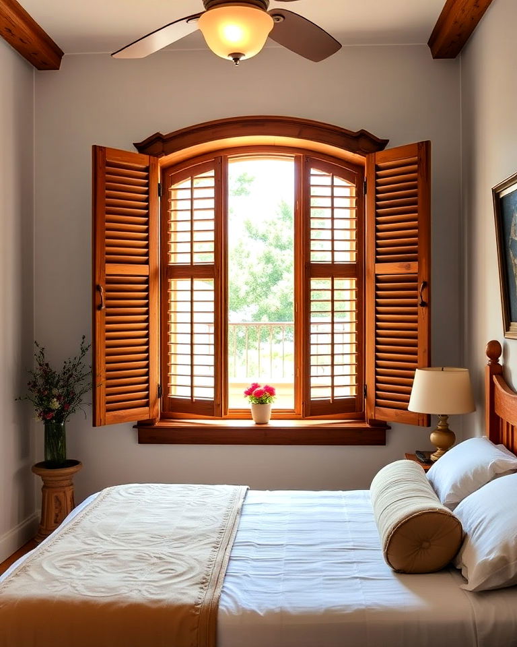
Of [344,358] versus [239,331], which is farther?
[239,331]

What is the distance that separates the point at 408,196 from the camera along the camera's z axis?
3883mm

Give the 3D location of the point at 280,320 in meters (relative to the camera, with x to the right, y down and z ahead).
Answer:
(0.23, -0.03, 6.94)

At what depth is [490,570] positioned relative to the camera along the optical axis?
1942mm

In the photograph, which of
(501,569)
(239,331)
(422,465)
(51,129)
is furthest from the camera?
(239,331)

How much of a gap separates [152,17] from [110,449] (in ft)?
8.71

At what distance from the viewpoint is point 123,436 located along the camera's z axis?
14.0ft

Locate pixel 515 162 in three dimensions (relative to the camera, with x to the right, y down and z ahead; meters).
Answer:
(1.19, -0.75, 3.01)

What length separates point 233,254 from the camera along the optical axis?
6992mm

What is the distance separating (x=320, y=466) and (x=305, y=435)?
23 centimetres

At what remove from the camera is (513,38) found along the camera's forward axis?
120 inches

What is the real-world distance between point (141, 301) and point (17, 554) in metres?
1.70

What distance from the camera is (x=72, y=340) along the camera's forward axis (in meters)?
4.29

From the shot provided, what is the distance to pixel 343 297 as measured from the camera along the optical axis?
462cm

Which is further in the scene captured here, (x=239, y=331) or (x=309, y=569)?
(x=239, y=331)

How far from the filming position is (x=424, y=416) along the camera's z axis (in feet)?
12.4

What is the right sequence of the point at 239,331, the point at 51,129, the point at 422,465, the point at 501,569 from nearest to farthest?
1. the point at 501,569
2. the point at 422,465
3. the point at 51,129
4. the point at 239,331

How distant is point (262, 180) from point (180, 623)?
4943 mm

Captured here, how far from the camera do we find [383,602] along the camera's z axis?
194cm

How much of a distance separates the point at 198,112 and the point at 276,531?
9.11ft

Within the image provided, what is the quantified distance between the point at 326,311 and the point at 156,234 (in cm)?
121

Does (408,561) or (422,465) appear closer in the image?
(408,561)

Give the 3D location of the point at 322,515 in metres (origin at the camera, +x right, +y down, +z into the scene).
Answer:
(0.27, 0.81, 2.75)
